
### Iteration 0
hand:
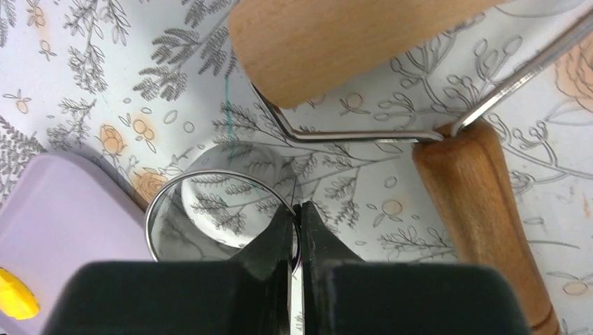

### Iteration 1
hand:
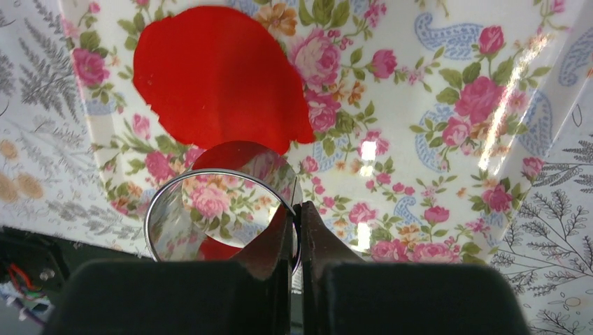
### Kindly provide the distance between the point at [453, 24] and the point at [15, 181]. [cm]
around 39.9cm

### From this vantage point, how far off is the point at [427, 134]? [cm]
around 18.3cm

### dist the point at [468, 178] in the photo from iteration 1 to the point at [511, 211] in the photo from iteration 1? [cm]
around 3.0cm

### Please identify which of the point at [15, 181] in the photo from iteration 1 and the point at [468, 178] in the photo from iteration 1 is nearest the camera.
the point at [468, 178] in the photo from iteration 1

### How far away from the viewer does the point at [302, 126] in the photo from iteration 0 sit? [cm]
around 13.9cm

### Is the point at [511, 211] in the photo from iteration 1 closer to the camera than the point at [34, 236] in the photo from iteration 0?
yes

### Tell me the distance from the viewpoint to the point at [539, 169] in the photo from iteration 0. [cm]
around 11.9cm

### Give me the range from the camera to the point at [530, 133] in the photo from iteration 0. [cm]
around 11.4cm

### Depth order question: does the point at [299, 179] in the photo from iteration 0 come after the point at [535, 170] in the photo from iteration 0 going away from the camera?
yes

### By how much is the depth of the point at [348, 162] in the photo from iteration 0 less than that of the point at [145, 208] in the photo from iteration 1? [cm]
12.4cm

